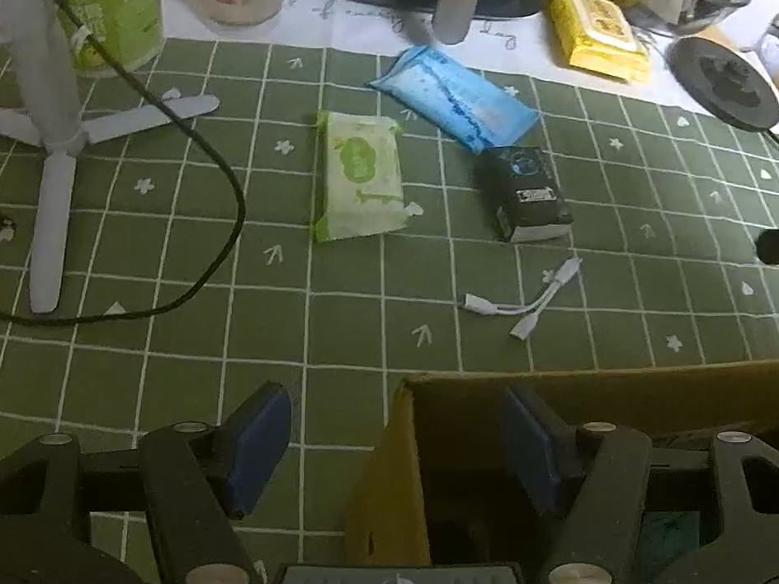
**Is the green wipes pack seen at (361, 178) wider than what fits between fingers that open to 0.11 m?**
No

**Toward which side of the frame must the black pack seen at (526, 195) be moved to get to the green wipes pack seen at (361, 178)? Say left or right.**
Left

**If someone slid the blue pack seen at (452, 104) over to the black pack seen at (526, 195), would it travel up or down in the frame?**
Down

